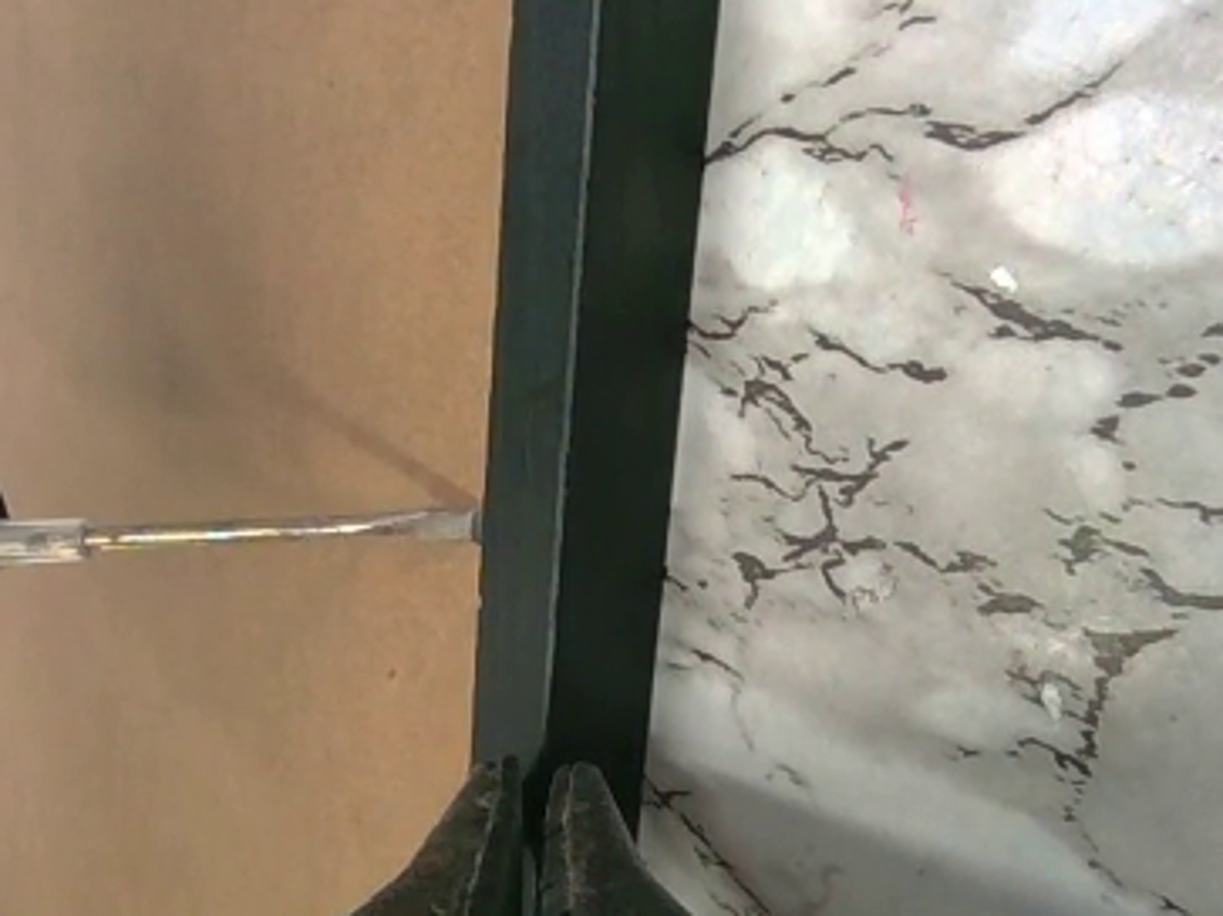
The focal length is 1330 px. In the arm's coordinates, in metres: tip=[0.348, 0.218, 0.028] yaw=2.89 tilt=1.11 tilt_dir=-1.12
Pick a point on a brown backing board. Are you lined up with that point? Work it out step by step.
Brown backing board: pixel (217, 28)
Where the gripper would land if it went straight down: (641, 773)
Offset right in the picture ~ -0.085 m
Offset up in the picture ~ 0.106 m
Picture right, in the arm's axes = (cos(yaw), sin(yaw)) = (cos(2.89), sin(2.89)) = (-0.969, 0.249)
Picture up, in the arm's axes = (-sin(yaw), cos(yaw)) = (-0.249, -0.969)
Move = offset right * picture right + offset up * picture up = -0.085 * (-0.969, 0.249) + 0.106 * (-0.249, -0.969) = (0.056, -0.124) m
New position = tip + move = (0.348, 0.218) + (0.056, -0.124) = (0.404, 0.094) m
Distance to move = sqrt(0.056**2 + (-0.124)**2) = 0.136 m
Lined up (within 0.02 m)? 0.136 >= 0.02, so no
